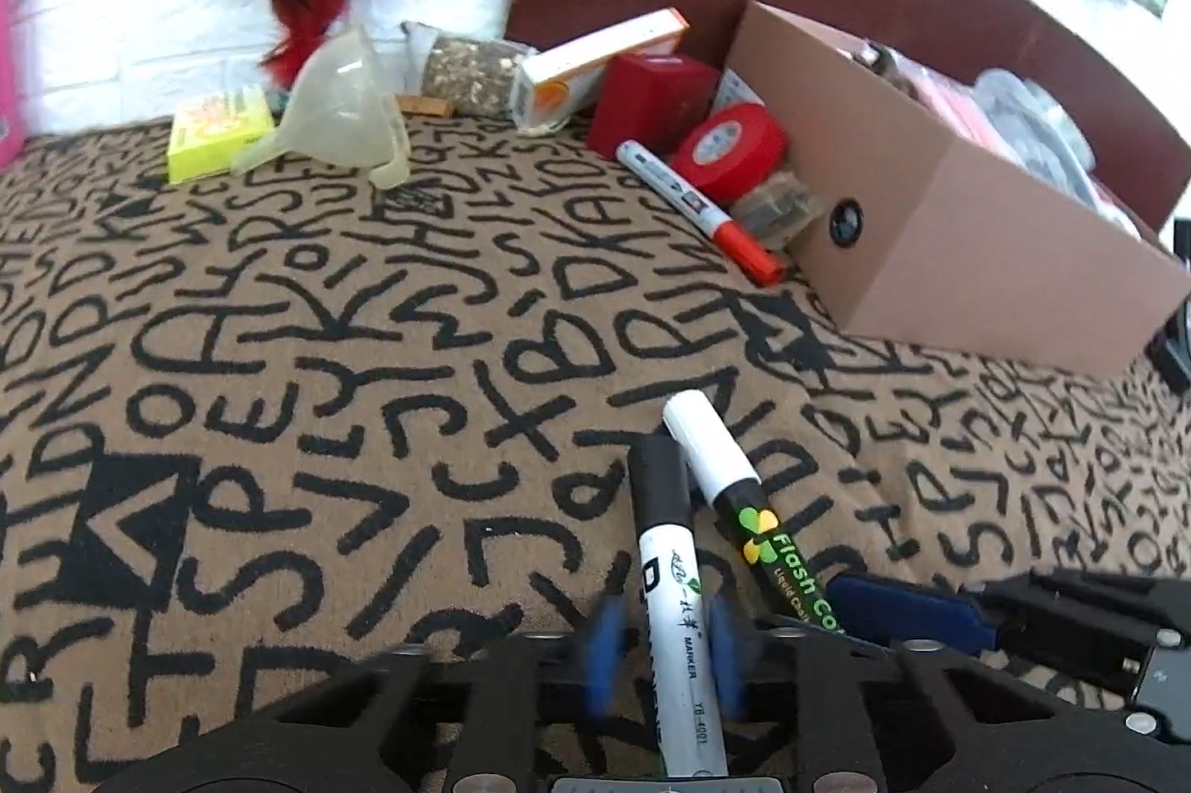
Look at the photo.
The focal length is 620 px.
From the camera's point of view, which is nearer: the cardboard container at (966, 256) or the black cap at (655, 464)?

black cap

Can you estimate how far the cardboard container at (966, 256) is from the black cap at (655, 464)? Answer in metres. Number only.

0.199

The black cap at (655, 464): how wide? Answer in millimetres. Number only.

17

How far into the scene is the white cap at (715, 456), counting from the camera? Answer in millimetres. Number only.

196

